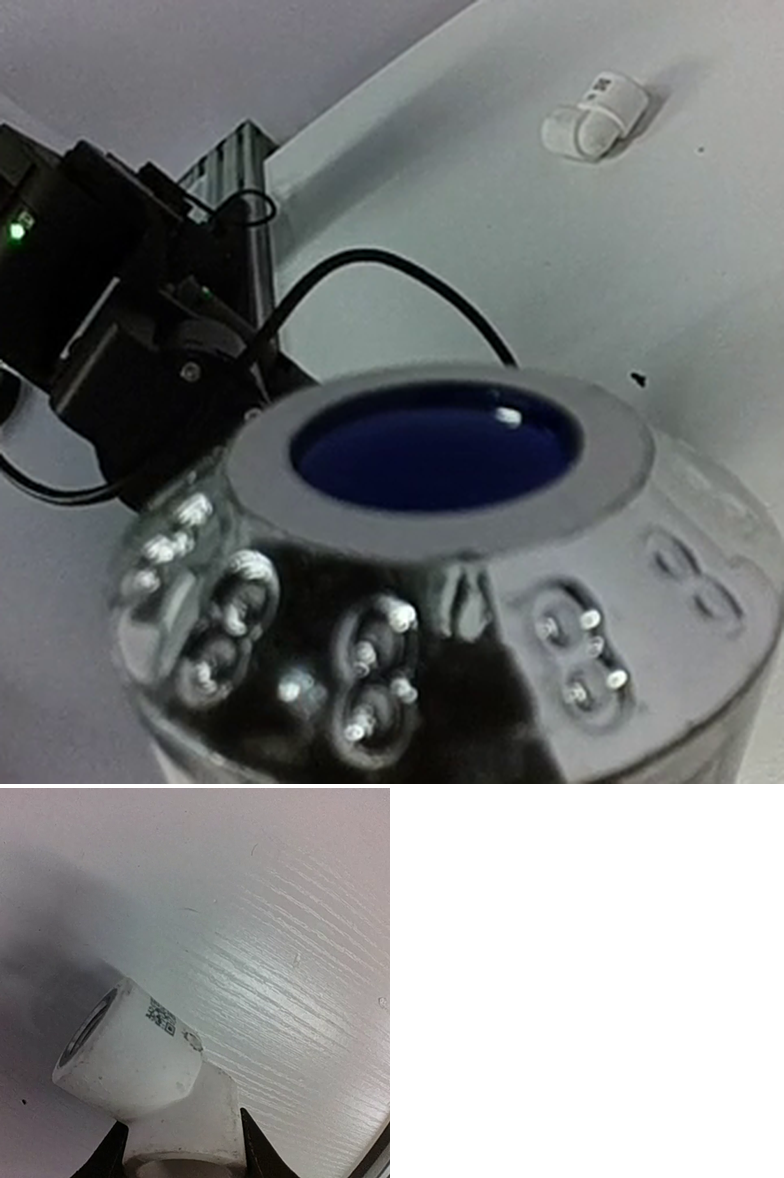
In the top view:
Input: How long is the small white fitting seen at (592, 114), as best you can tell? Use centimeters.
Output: Physically, the small white fitting seen at (592, 114) is about 7.1 centimeters in length.
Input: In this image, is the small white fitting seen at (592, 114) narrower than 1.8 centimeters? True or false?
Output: False.
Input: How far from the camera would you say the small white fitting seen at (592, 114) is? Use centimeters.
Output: The small white fitting seen at (592, 114) has a depth from the camera of 47.9 centimeters.
